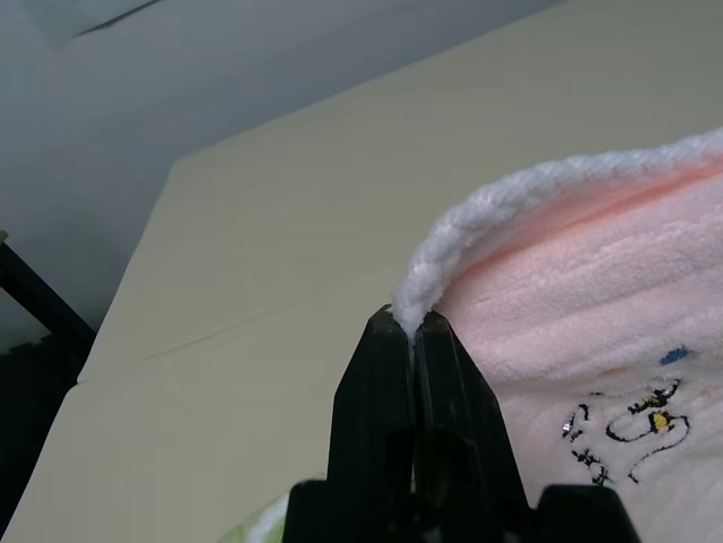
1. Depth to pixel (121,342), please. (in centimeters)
49.1 centimeters
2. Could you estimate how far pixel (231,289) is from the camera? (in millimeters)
492 millimeters
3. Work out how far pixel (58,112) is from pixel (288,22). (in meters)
0.723 meters
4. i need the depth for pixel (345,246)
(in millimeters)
476 millimeters
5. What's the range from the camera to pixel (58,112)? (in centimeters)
127.8 centimeters
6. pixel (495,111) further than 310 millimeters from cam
Yes
